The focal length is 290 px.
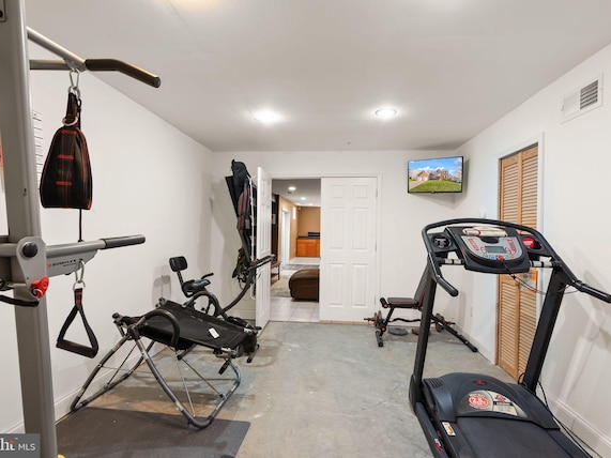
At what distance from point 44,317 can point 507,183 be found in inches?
133

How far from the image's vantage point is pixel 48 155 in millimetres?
1013

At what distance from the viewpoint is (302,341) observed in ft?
11.1

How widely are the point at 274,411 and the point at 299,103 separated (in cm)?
250

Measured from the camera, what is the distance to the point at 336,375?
8.62ft

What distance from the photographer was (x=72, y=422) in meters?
1.94

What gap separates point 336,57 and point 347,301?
3.14 m

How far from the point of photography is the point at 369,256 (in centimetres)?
406

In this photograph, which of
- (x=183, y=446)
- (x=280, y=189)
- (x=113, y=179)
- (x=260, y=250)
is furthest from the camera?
(x=280, y=189)

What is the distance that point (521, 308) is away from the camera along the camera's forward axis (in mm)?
2489

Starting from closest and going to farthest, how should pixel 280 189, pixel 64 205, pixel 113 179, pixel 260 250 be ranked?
pixel 64 205, pixel 113 179, pixel 260 250, pixel 280 189

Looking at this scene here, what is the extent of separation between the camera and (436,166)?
3648mm

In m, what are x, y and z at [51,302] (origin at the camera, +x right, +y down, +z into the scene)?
(-1.65, 0.48, 1.88)

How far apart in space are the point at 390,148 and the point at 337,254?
1638mm

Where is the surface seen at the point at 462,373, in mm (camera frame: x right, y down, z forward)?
(1048, 965, 1893)

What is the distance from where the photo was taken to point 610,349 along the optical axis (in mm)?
1626

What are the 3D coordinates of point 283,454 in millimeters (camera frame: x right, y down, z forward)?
(-133, 1343, 1706)

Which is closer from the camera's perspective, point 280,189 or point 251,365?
point 251,365

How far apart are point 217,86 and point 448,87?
1810 mm

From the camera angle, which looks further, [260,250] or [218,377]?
[260,250]

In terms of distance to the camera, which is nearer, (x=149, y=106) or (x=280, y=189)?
(x=149, y=106)

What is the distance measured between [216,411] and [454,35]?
112 inches

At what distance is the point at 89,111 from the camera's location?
213cm
